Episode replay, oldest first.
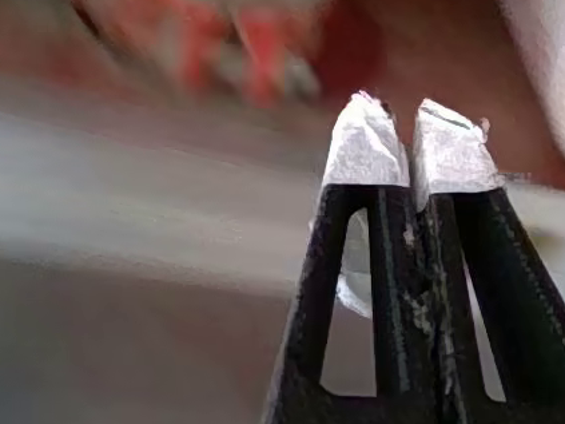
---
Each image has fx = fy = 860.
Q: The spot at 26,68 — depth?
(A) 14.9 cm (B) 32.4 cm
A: B
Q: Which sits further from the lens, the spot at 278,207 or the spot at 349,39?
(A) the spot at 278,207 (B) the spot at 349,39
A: B
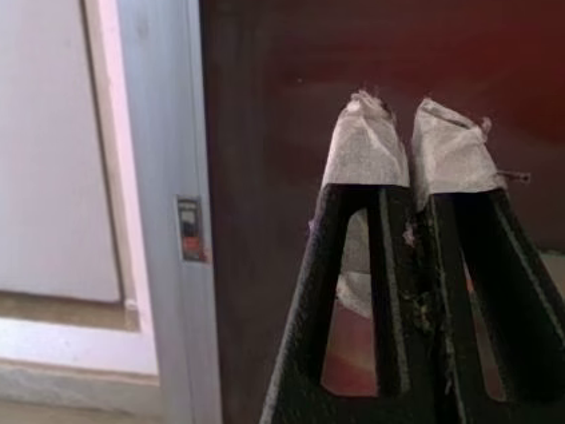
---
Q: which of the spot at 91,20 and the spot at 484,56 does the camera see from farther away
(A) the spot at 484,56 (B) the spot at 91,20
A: B
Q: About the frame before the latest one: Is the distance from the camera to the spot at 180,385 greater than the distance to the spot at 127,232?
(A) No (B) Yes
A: B
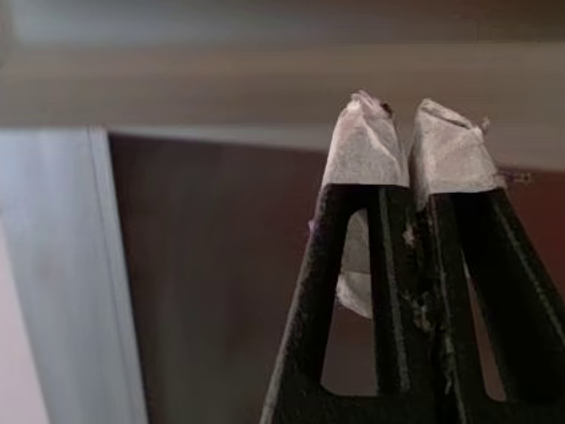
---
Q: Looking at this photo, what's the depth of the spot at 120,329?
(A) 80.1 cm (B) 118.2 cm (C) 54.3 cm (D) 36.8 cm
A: C
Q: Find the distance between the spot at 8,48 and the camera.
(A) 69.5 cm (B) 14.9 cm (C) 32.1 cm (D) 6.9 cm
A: C
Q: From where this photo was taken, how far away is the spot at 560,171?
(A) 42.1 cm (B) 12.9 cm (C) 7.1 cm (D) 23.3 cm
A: A
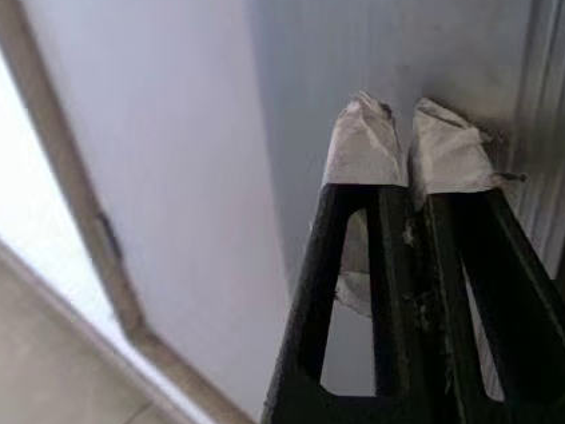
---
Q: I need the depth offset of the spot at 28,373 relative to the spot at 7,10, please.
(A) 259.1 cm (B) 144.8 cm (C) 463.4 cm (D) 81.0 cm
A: D
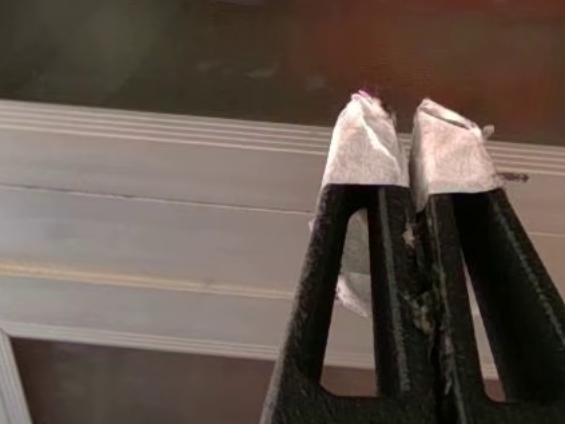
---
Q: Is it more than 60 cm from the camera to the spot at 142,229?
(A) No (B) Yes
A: A
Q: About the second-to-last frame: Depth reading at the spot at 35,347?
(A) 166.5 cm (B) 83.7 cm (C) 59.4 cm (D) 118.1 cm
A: A
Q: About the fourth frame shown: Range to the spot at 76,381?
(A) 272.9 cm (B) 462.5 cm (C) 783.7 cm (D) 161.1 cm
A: D
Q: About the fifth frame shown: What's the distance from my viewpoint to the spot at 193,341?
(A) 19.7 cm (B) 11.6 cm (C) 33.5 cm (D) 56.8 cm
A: C
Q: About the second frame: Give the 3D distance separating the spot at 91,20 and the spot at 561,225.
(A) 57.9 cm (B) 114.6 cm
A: A
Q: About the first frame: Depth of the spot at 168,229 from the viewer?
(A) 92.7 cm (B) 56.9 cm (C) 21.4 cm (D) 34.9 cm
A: D
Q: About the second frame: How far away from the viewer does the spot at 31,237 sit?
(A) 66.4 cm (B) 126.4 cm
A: B
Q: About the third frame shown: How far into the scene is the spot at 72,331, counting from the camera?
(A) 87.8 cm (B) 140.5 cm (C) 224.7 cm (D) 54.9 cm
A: D
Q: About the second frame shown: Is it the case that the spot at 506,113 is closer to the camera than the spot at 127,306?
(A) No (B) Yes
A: B
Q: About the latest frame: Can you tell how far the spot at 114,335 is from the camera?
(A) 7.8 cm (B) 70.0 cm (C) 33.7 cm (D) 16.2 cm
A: C
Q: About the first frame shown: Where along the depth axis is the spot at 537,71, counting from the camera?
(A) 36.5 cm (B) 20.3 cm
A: A
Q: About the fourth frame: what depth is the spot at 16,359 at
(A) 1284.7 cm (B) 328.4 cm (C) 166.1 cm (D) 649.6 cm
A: C
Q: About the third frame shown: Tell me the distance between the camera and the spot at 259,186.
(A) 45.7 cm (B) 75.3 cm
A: A
